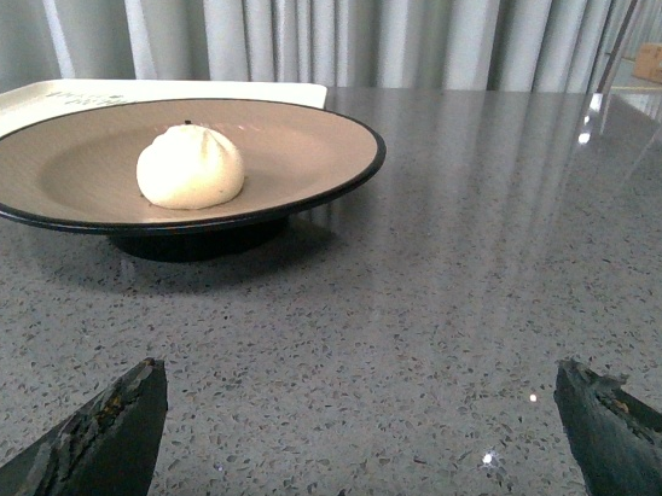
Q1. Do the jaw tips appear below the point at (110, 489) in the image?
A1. No

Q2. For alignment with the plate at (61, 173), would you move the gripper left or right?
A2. Left

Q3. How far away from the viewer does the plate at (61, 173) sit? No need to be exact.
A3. Approximately 28 cm

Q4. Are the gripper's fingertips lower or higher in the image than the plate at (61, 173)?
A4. Lower

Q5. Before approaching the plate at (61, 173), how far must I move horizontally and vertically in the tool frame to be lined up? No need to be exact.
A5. 15 cm to the left, 2 cm down

